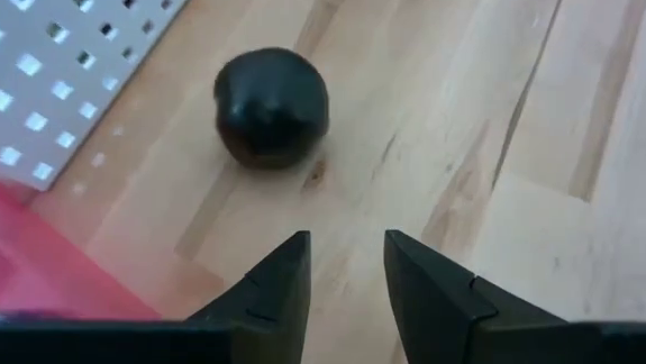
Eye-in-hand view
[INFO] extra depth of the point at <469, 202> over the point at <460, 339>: 11.7 centimetres
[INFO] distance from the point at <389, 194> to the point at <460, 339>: 12.3 centimetres
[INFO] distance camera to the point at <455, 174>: 18.6 centimetres
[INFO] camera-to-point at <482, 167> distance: 18.7 centimetres
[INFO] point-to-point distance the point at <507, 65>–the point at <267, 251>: 16.7 centimetres
